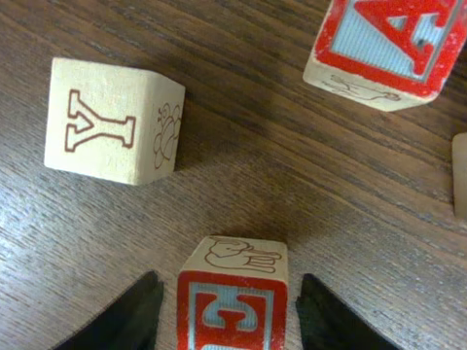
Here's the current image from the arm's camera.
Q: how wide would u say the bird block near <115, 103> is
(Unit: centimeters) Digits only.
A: 3.8
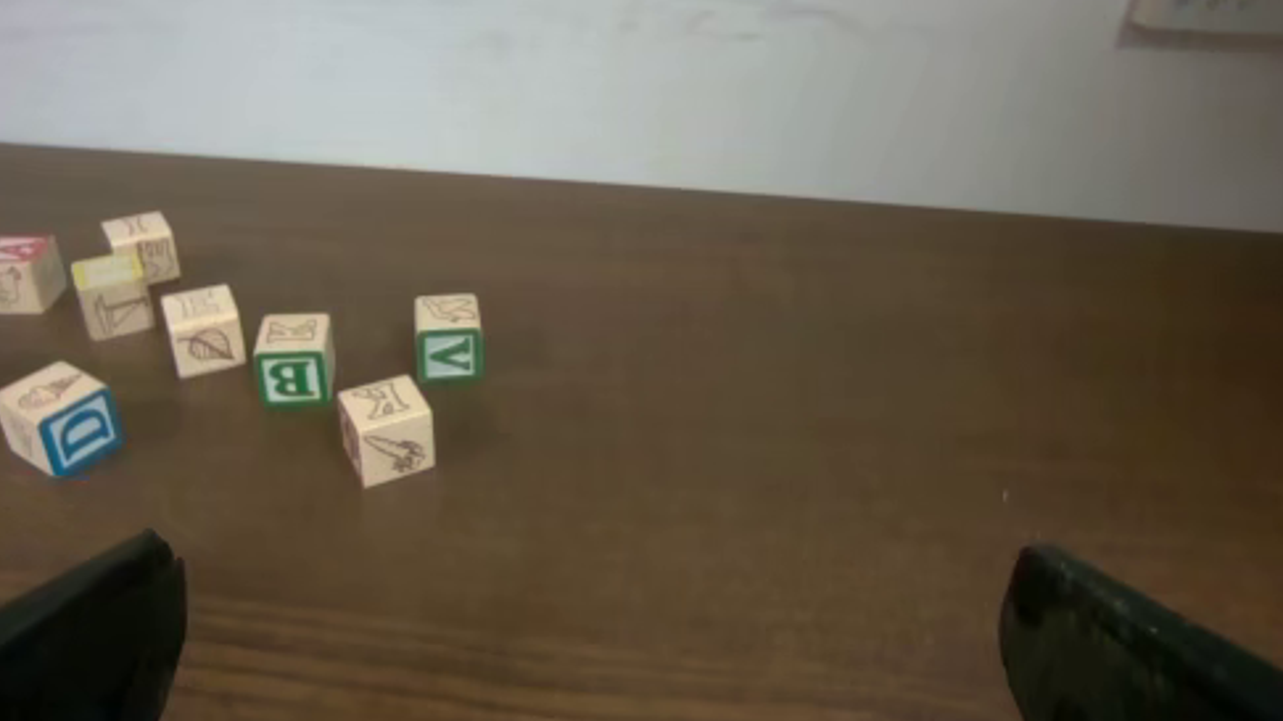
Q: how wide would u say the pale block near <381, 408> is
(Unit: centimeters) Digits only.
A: 3.5
